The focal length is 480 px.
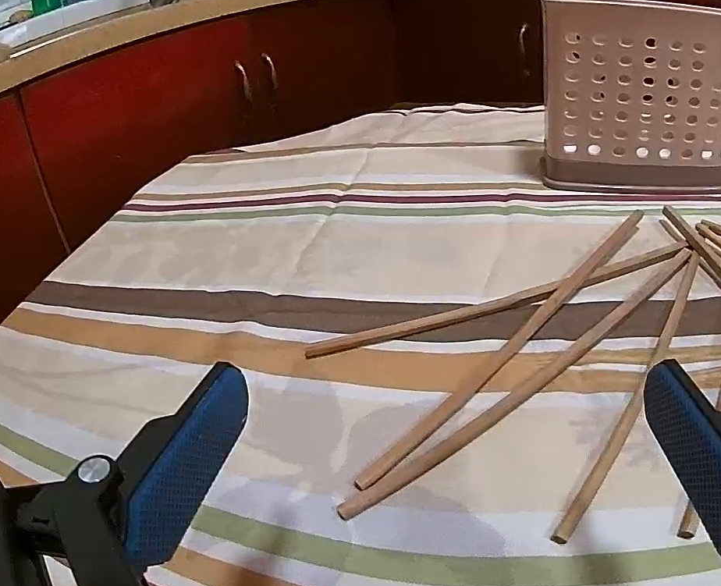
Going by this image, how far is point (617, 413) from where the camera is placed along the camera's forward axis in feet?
0.587

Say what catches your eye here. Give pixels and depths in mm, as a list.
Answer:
- striped tablecloth [307, 228]: 351 mm
- scattered wooden chopsticks [525, 338]: 226 mm
- perforated pink utensil holder [649, 103]: 279 mm

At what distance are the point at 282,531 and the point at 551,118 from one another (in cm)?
31.9

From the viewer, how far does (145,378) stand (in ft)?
0.812

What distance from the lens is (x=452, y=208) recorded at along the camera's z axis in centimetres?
34.2

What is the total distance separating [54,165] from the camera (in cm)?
58.3

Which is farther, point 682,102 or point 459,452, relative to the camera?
point 682,102

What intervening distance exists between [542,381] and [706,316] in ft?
0.341

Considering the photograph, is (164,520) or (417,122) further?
(417,122)

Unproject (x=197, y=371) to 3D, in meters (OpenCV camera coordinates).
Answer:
(-0.088, 0.043, 0.247)

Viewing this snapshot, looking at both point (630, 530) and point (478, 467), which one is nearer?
point (630, 530)

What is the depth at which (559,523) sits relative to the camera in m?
0.149

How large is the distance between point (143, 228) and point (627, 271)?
0.386m

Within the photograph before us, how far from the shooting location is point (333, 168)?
43.5cm

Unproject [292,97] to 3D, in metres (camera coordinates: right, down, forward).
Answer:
(-0.136, -0.356, 0.836)

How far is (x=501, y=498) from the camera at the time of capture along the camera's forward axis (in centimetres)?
16.3

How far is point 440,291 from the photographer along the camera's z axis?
26.9 centimetres

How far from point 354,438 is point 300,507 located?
3.9 cm
